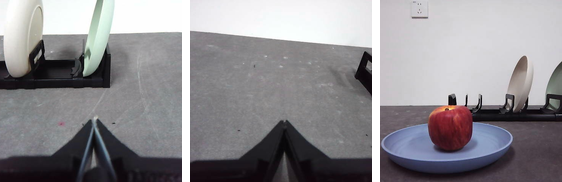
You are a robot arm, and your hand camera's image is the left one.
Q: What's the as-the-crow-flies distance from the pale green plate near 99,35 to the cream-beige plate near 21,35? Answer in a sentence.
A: The distance from the pale green plate near 99,35 to the cream-beige plate near 21,35 is 5.4 in.
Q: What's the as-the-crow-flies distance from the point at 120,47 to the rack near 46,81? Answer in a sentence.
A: The distance from the point at 120,47 to the rack near 46,81 is 12.6 in.
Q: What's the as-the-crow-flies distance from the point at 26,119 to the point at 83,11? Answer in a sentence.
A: The distance from the point at 26,119 to the point at 83,11 is 20.7 in.
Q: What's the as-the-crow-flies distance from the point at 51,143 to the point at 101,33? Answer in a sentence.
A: The distance from the point at 51,143 to the point at 101,33 is 7.9 in.
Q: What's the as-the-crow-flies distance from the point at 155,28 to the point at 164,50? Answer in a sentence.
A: The distance from the point at 155,28 to the point at 164,50 is 8.2 in.
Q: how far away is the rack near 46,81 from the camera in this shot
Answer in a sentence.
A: The rack near 46,81 has a depth from the camera of 15.0 in.
